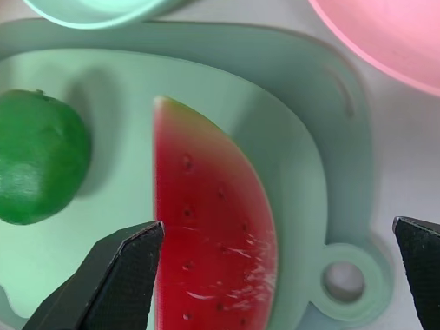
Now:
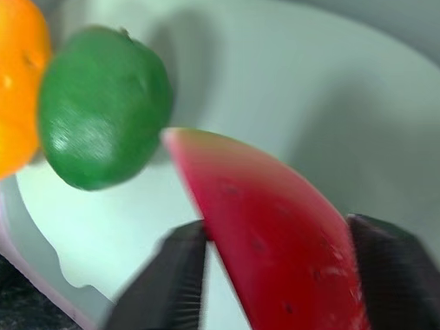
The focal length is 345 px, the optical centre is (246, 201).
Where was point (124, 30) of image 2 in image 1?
[40, 91]
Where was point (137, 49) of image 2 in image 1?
[52, 106]
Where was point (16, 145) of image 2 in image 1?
out of view
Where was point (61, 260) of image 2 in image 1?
[9, 296]
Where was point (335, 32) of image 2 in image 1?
[204, 78]
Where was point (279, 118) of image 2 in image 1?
hidden
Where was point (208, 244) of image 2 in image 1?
on the gripper
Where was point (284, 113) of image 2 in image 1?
hidden
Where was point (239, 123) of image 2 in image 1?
[144, 154]
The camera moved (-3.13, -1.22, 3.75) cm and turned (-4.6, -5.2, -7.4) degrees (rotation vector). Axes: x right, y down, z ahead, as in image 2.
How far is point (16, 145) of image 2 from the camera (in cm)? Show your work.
Same point in image 1: out of view, so can't triangulate
Depth by eye ≈ 19.2 cm
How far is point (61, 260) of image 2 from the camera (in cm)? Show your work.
Same point in image 1: (9, 296)
Lens distortion: small
Corrected for the turn = (9, 296) rotated by (4.6, 5.2, 7.4) degrees = (48, 235)
Shift in y = 235 − 260 = -25 px
Pixels from centre = 235 − 201 = 34 px
Depth = (focal length × move down − pixels from centre × move ahead) / shift = (345 × (-1.22) − 34 × 3.75) / (-25) = (-420.9 − 127.5) / (-25) = -548.4 / (-25) = 21.9 cm
